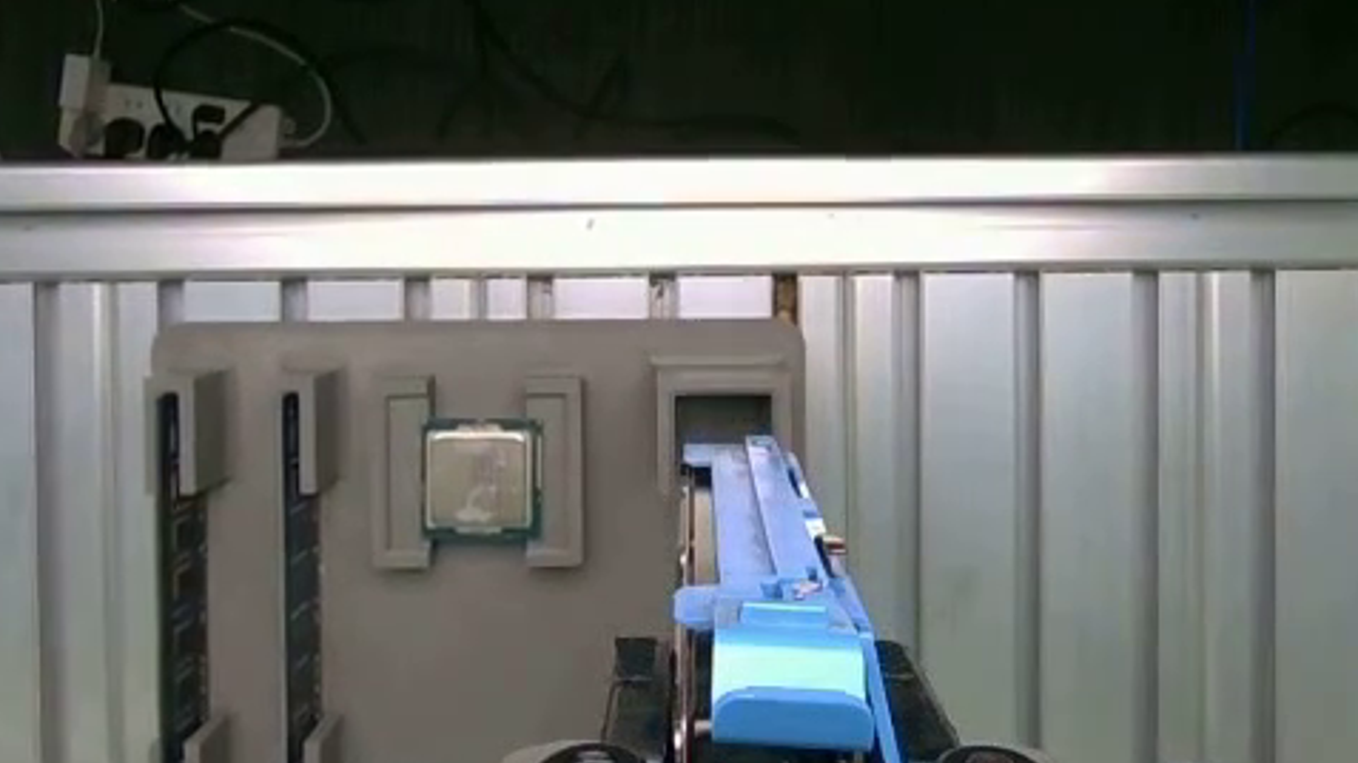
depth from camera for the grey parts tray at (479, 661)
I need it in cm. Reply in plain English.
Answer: The grey parts tray at (479, 661) lies at roughly 35.3 centimeters from the camera.
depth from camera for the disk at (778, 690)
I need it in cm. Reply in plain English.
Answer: The disk at (778, 690) lies at roughly 12.1 centimeters from the camera.
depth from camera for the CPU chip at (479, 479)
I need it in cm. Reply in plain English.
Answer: The CPU chip at (479, 479) lies at roughly 34.1 centimeters from the camera.
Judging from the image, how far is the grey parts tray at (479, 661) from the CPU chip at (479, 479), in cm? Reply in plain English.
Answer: The distance of the grey parts tray at (479, 661) from the CPU chip at (479, 479) is about 6.1 centimeters.
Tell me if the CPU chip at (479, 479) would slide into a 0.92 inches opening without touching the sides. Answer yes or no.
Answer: No
